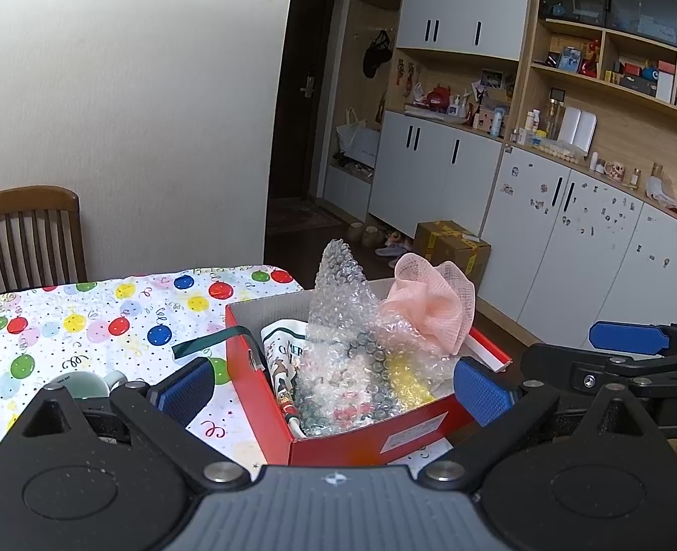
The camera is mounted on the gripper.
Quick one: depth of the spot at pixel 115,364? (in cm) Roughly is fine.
~44 cm
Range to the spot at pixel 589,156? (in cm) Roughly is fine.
~162 cm
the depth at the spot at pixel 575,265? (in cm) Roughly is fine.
~154 cm
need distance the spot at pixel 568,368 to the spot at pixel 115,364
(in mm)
~505 mm
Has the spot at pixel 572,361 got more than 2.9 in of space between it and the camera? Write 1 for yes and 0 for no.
1
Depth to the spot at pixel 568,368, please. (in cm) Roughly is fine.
~13 cm
